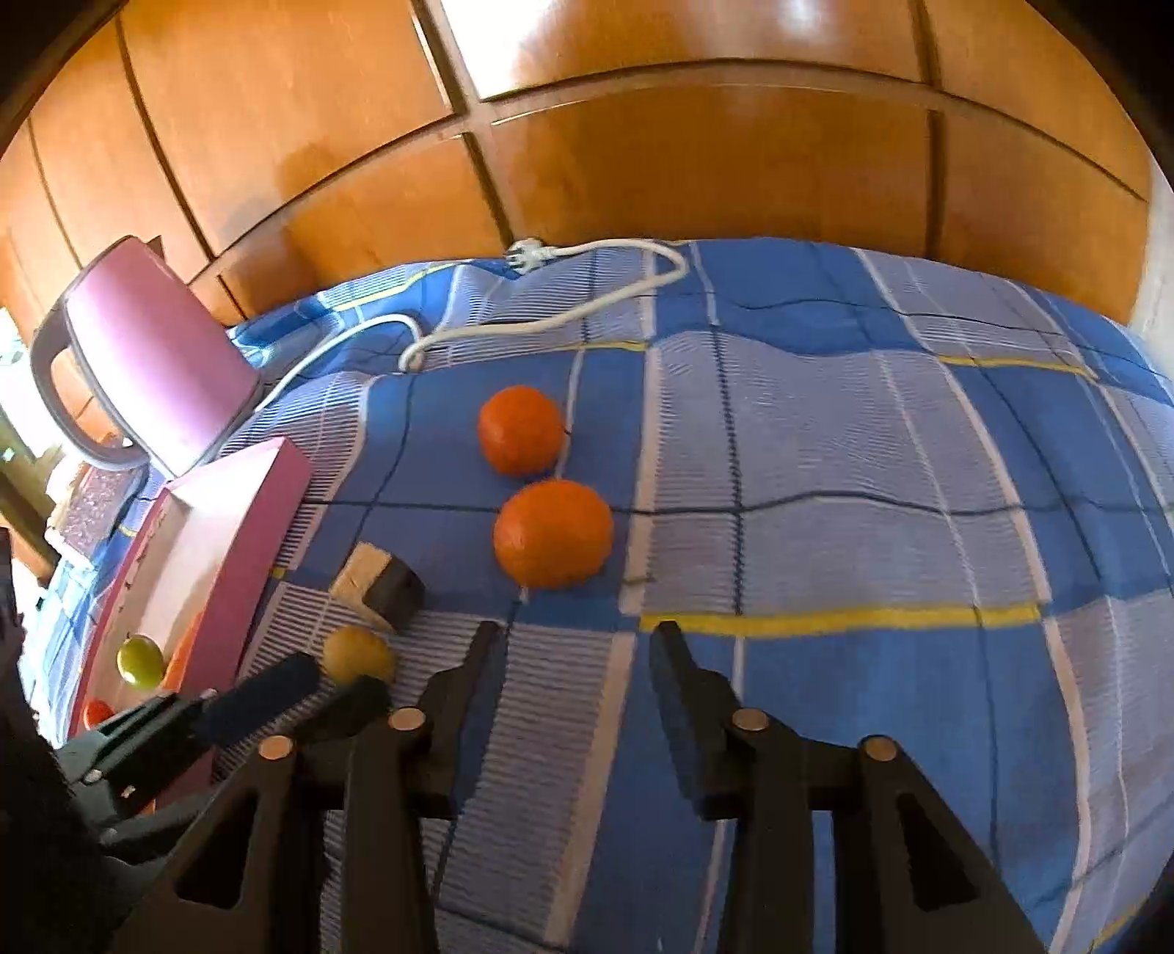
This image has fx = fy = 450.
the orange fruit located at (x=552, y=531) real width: 4.0 cm.
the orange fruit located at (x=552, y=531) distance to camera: 14.2 cm.
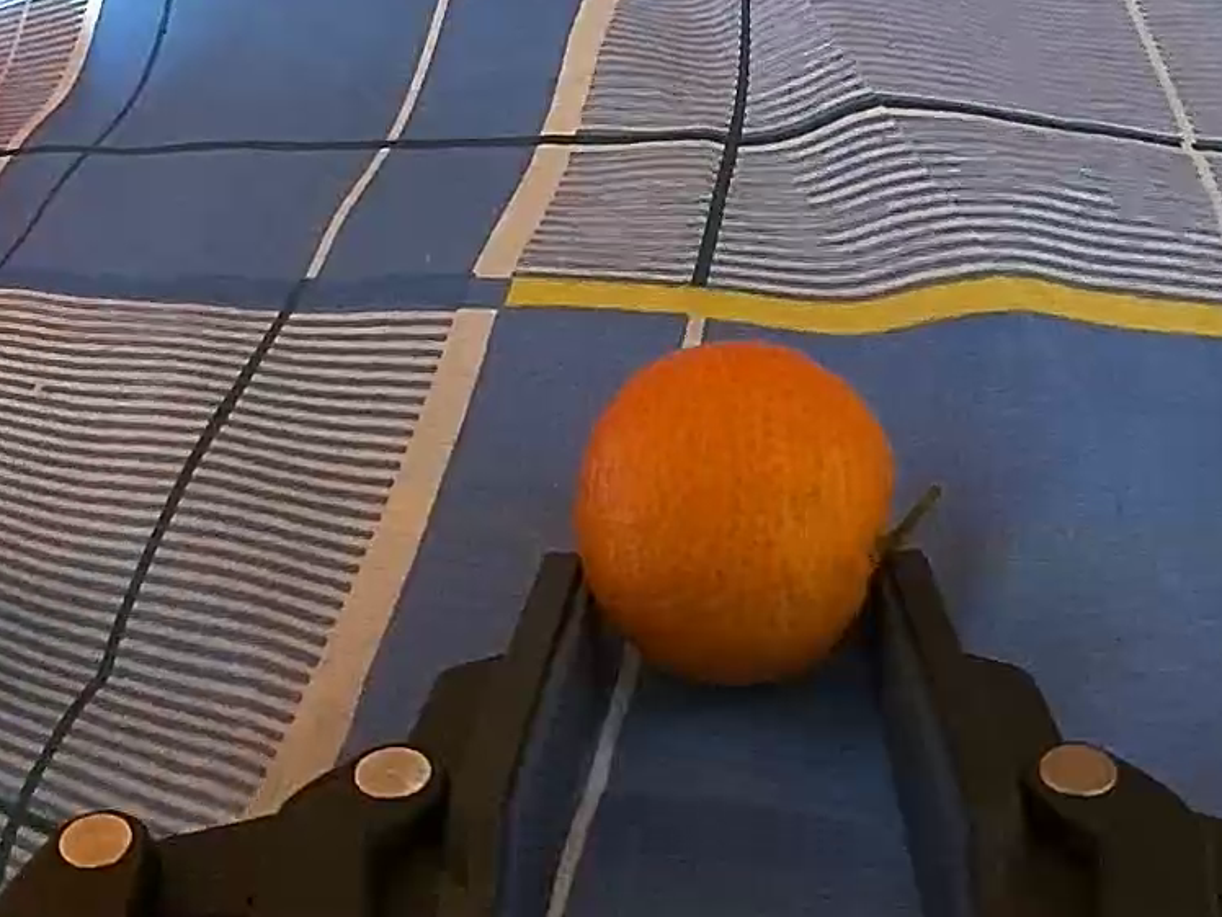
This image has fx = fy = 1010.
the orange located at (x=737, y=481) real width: 3.4 cm.
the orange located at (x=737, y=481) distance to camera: 10.3 cm.
